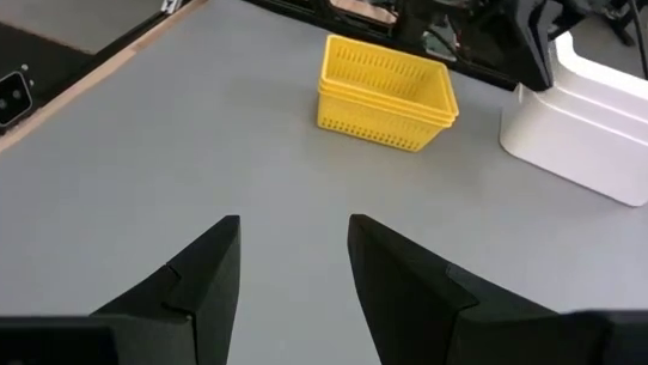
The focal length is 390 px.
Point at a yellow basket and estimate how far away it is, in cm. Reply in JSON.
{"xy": [387, 101], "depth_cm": 40.9}
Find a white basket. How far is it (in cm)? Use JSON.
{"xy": [587, 152], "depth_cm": 42.5}
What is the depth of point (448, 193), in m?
0.427
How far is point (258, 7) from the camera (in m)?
0.671
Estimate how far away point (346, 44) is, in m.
0.499
